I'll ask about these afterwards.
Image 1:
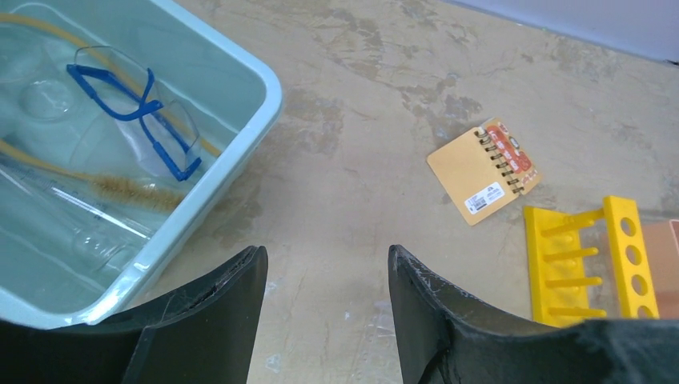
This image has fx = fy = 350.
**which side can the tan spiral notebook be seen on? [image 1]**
right

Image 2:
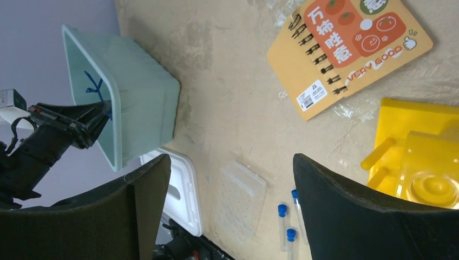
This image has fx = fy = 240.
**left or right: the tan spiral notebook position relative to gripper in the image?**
right

